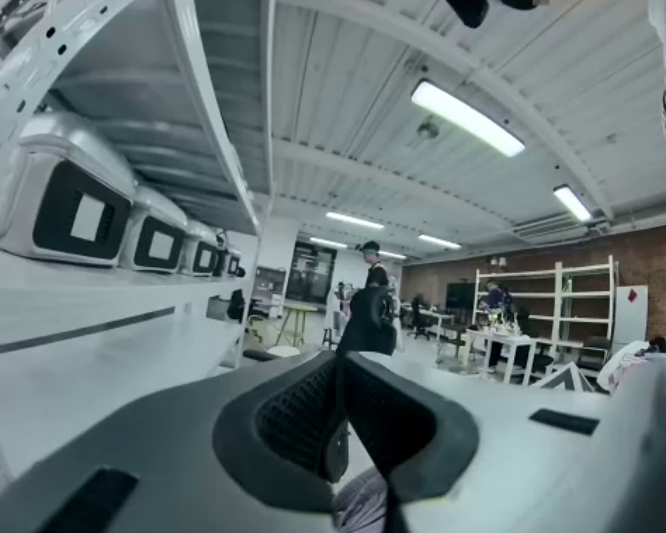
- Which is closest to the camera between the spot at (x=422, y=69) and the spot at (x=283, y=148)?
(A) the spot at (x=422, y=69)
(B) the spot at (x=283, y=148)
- A
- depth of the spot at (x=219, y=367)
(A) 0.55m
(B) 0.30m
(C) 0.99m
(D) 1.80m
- D
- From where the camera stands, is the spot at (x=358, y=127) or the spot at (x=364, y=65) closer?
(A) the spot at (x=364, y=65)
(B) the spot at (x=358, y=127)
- A
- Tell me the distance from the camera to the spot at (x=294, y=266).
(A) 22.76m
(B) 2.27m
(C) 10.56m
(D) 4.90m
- D
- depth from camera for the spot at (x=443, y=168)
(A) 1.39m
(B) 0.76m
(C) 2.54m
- C
